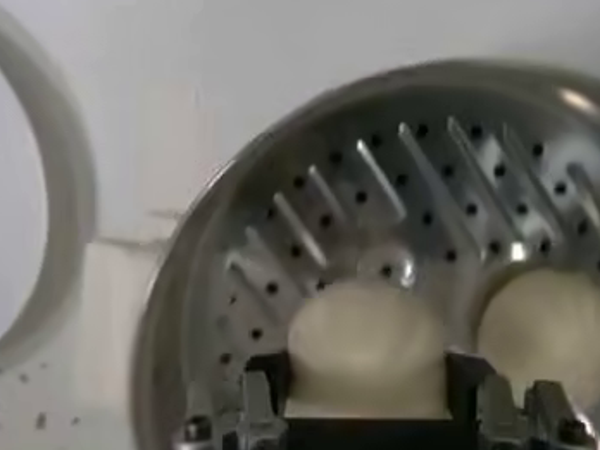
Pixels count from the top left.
Please report the distance between the lens and the point at (321, 68).
~43.9 centimeters
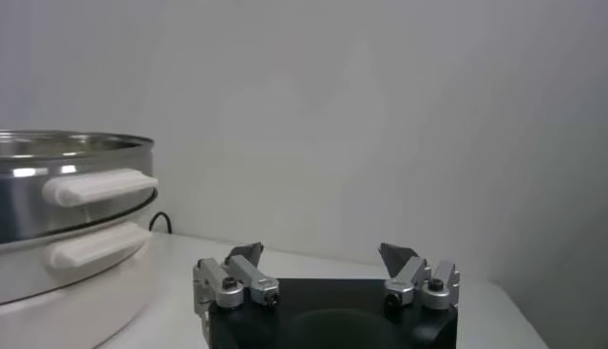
Please report the distance between the lens and the point at (330, 76).
~57.6 centimeters
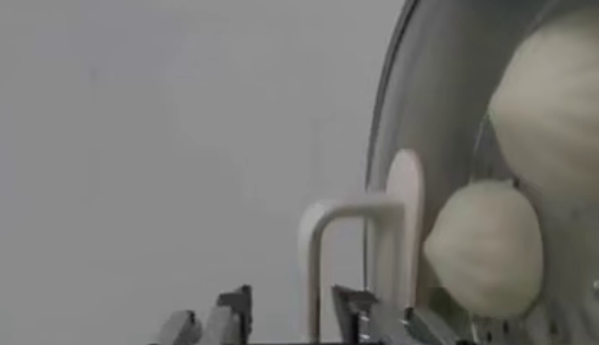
Please report the distance between the lens and the point at (299, 121).
~49.0 centimeters
